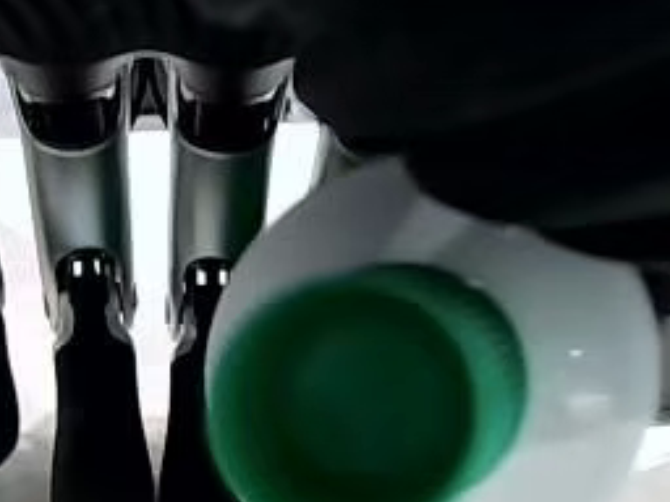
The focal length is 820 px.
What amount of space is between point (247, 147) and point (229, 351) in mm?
47

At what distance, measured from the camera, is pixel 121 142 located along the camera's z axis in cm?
13.4

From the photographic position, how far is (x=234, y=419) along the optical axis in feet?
0.29

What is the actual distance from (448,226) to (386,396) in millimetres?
19

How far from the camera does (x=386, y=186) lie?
8.9cm

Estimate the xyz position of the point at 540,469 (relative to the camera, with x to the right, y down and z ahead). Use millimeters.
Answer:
(22, 24, 93)

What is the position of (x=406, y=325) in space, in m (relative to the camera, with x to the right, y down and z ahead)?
(0.007, 0.008, 0.086)

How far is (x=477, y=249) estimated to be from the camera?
8.8cm

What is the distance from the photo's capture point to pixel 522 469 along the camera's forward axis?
9.2cm

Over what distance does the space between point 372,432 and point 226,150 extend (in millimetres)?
56

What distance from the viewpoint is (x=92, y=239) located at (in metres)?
0.14

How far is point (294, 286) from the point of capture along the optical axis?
8.9cm

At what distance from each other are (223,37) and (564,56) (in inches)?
1.76

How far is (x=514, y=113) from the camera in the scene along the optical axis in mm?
69

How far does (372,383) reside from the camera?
0.291 ft

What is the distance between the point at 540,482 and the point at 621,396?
0.042ft

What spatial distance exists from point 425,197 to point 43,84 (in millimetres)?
61

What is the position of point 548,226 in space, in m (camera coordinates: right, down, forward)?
(0.019, -0.002, 0.082)
